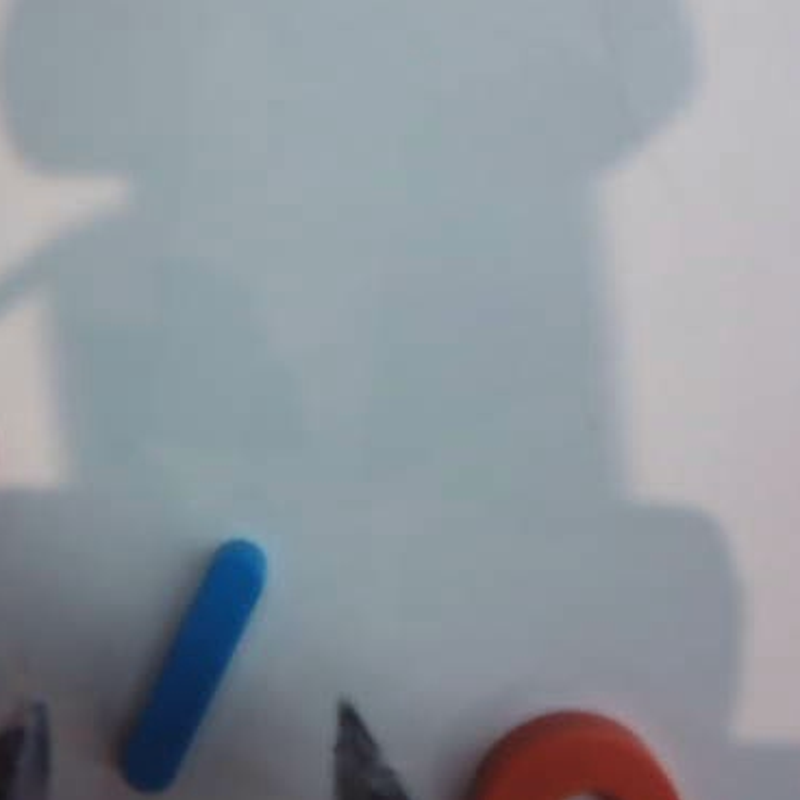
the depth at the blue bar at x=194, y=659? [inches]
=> The blue bar at x=194, y=659 sits about 4.8 in away.
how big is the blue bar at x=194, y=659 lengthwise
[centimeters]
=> close to 3.4 cm
